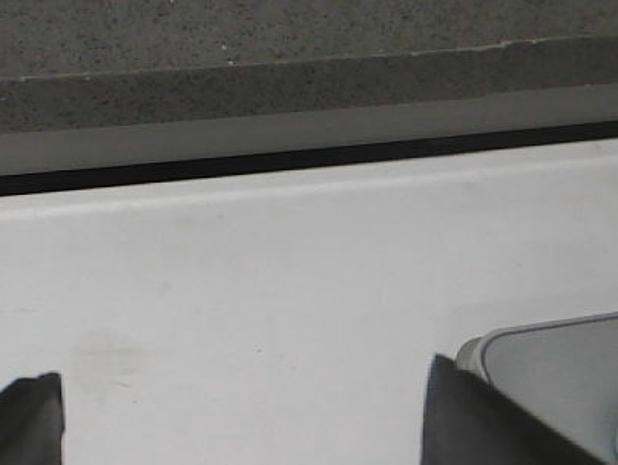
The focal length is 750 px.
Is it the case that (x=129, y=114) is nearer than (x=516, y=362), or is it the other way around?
(x=516, y=362)

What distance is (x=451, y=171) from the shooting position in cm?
53.2

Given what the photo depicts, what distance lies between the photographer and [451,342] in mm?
442

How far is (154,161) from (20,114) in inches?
3.89

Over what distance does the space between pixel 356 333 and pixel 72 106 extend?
0.210 metres

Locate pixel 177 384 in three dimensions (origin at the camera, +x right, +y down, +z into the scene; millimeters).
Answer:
(-72, 83, 404)

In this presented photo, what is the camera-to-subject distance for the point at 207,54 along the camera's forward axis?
1.421ft

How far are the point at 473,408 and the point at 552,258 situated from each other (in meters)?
0.410

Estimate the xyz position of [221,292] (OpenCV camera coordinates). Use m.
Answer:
(-0.052, 0.036, 0.446)

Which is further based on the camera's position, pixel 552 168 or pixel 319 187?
pixel 552 168

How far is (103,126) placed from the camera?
17.92 inches

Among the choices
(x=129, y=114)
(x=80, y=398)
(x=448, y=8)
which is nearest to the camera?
(x=80, y=398)

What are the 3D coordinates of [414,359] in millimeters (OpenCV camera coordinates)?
(60, 72, 433)

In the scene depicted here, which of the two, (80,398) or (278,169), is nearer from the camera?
(80,398)

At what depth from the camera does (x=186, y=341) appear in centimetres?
42.2

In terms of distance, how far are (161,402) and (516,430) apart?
326 mm

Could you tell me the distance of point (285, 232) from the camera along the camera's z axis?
0.481m

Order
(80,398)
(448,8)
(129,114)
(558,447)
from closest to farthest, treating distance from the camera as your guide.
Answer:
(558,447)
(80,398)
(129,114)
(448,8)

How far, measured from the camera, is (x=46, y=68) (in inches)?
16.18

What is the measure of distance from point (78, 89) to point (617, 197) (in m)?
0.361

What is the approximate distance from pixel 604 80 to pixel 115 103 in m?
0.313

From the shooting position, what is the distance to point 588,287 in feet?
1.573

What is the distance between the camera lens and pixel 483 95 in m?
0.495
